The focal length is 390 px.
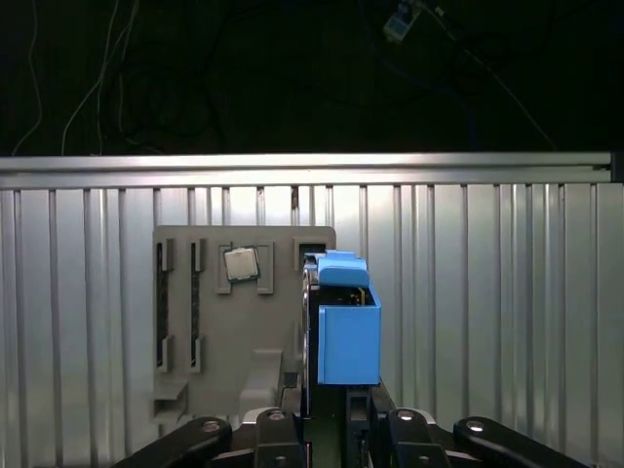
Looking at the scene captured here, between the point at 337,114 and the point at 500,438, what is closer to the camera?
the point at 500,438

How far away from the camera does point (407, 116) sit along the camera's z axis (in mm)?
1247

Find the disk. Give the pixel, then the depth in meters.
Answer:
(346, 327), 0.120 meters

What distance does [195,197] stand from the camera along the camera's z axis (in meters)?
0.45

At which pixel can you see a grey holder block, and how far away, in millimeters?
(244, 323), 439 millimeters

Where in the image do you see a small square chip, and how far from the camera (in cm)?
[241,264], 42.7 cm

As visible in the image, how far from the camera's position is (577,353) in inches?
18.09

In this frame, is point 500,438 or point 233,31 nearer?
point 500,438

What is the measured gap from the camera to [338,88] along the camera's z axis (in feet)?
4.07

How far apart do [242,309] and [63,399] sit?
235 mm

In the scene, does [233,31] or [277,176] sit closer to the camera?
[277,176]

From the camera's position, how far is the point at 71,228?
44.0cm

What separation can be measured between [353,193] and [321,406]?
346mm

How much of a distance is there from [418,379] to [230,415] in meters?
0.22

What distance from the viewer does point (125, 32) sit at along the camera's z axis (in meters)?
1.24

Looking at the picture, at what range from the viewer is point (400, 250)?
0.45 meters

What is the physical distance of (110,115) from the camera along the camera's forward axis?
122.6 cm

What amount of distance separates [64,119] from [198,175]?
107.2 cm

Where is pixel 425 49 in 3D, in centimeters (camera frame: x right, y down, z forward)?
(37.1, -62.1, 124.9)

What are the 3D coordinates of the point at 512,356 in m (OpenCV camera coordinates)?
(0.240, 0.140, 0.457)
